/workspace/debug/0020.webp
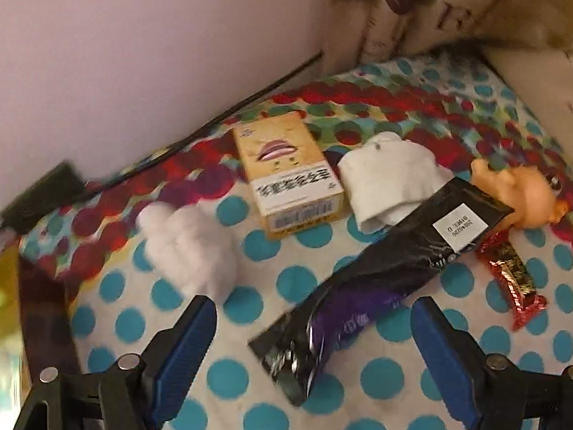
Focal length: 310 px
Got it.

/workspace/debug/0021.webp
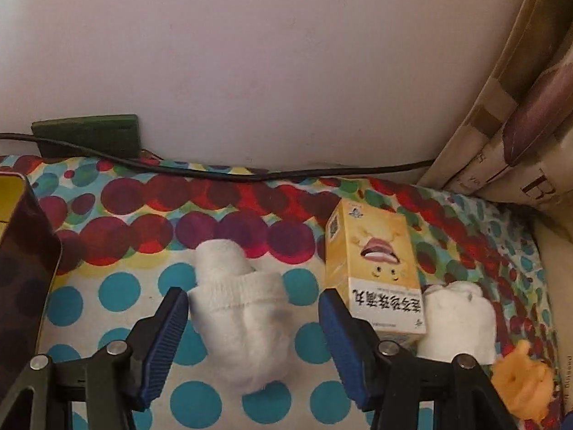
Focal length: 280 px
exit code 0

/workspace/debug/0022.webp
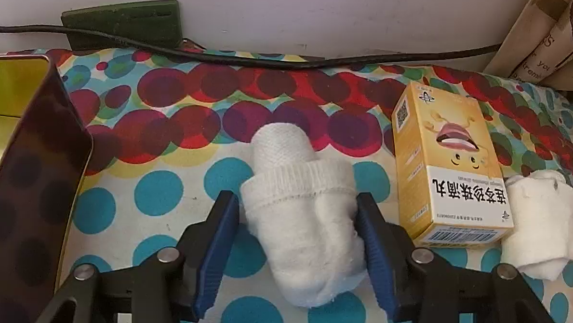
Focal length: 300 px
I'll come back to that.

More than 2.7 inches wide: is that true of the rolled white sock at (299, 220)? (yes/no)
no
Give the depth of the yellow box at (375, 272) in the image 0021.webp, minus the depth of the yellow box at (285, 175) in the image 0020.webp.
-2 inches
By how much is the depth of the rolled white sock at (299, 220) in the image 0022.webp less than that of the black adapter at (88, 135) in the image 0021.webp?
4 inches
